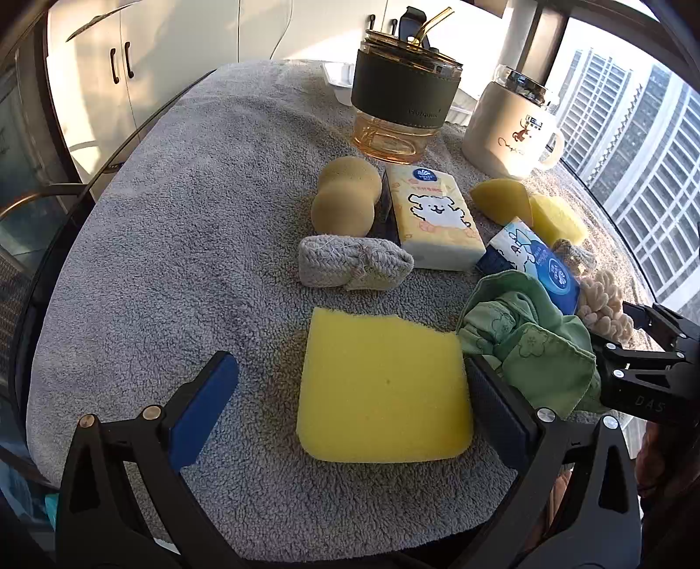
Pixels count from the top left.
Which is the closer of the two, the grey knitted roll at pixel [355, 263] or the dark sleeve at pixel [403, 105]? -> the grey knitted roll
How far away from the viewer does the green cloth at pixel [530, 346] sit (mm)? -> roughly 92 mm
The point at [331, 143] is it farther from camera than the towel-covered table at pixel [175, 245]? (Y/N) -> Y
At what distance from the camera does the yellow tissue pack at pixel [433, 219] appear (mm)? -> roughly 143 mm
What's the length of the vector from the flat yellow sponge at pixel [383, 388] to the green cloth at pixel [530, 346] (mm)? -> roughly 65 mm
Along the viewing direction, how far away is the point at [239, 368] (mm)? -> roughly 109 mm
Where along the depth axis is the point at [478, 211], counting from the camera (mm)? -> roughly 198 mm
